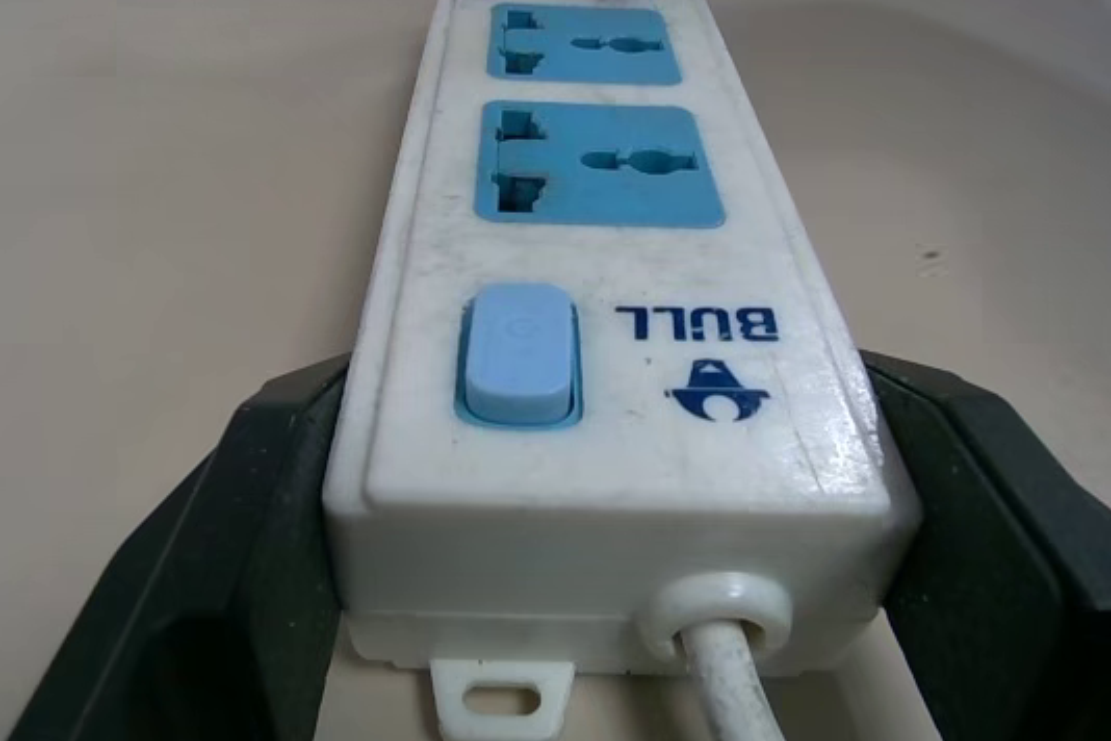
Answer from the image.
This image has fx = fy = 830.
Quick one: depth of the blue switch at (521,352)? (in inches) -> 3.3 inches
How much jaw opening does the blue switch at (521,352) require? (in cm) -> 1.2 centimetres
